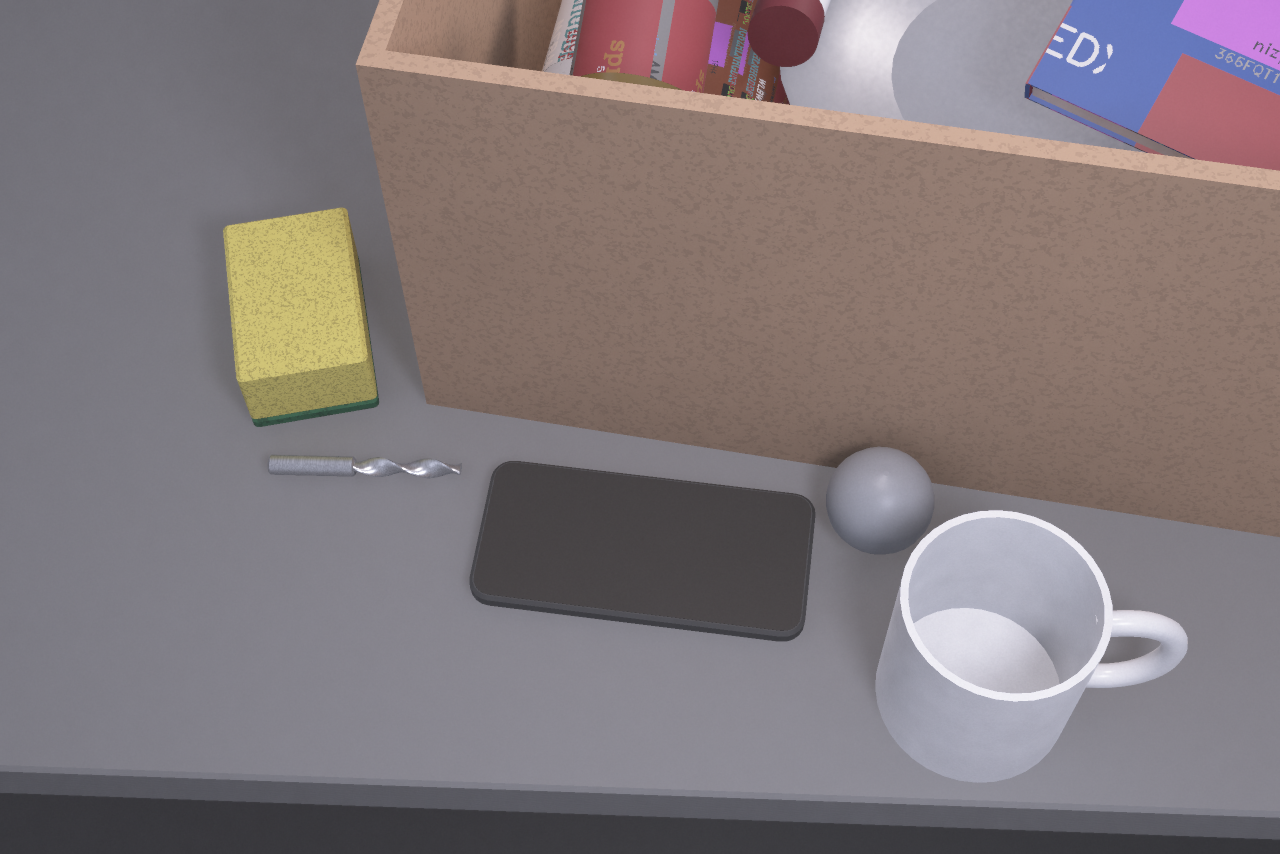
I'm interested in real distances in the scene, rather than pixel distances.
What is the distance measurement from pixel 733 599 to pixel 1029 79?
0.807 ft

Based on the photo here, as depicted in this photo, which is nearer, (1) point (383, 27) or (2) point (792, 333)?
(1) point (383, 27)

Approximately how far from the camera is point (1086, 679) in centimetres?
62.5

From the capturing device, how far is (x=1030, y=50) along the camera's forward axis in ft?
2.62

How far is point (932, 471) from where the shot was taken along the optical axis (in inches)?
29.54

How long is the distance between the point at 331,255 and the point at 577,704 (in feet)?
0.78

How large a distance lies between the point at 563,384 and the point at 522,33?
19.1 cm

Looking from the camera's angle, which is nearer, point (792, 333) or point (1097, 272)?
point (1097, 272)

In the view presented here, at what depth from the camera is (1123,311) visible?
63.2 cm

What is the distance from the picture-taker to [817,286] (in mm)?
653

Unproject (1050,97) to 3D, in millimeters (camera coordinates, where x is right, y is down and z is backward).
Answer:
(167, -134, -693)

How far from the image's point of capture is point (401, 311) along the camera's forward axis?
0.81 metres

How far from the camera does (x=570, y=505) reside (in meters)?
0.74

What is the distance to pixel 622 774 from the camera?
2.256 ft

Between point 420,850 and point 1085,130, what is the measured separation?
106.9cm

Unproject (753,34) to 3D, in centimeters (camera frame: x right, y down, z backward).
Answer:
(4.8, -16.5, -71.4)

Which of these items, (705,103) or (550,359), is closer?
(705,103)
